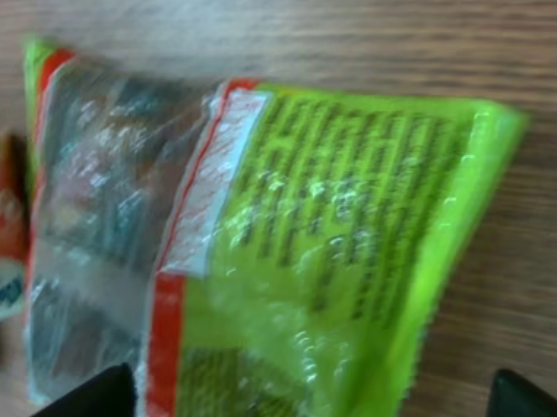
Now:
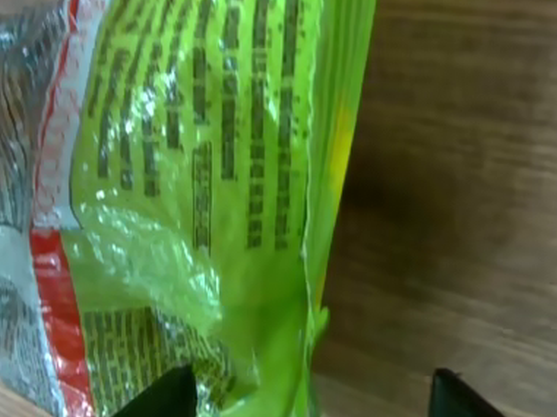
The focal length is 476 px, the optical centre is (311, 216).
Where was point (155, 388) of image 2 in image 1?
on the gripper
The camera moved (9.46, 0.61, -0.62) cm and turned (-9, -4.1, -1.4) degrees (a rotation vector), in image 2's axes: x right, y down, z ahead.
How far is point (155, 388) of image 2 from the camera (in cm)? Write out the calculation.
Match in image 1: it moves with the camera, so can't triangulate
Depth by eye ≈ 8.0 cm
